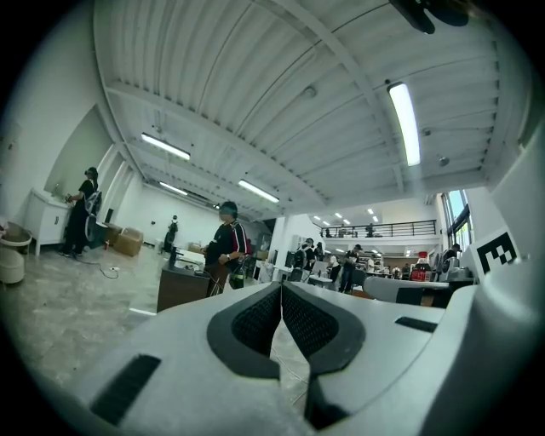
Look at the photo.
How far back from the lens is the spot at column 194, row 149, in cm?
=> 250.5 cm
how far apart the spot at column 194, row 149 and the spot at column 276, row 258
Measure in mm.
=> 4058 mm
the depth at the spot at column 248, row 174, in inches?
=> 127.8 in
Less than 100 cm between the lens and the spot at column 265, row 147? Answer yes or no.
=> no
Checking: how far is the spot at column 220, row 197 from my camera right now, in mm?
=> 5154 mm
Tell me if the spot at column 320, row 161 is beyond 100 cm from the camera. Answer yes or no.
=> yes
